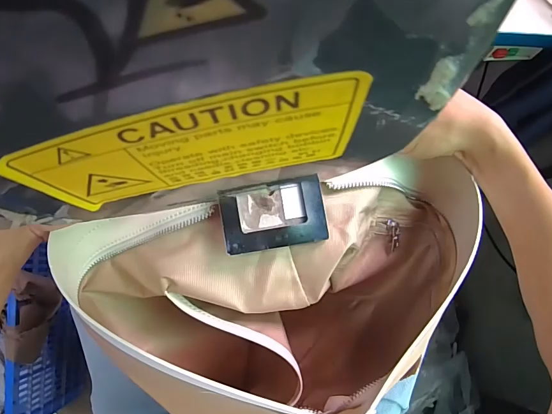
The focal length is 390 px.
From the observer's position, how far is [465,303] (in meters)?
0.941

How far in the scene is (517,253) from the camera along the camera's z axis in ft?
0.858

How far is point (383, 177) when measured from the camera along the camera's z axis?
26.4 centimetres

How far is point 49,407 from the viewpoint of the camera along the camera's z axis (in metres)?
0.783

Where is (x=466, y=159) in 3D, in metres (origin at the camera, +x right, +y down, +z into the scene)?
(0.139, -0.036, 0.259)

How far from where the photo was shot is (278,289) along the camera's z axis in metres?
0.248

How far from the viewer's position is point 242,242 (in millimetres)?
236

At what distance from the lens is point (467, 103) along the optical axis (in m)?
0.235

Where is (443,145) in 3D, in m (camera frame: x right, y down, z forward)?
(0.113, -0.042, 0.243)

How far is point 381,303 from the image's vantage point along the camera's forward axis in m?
0.393

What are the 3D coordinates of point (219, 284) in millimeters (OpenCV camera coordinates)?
(-36, 50, 249)

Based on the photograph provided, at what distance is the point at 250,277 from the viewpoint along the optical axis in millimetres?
250
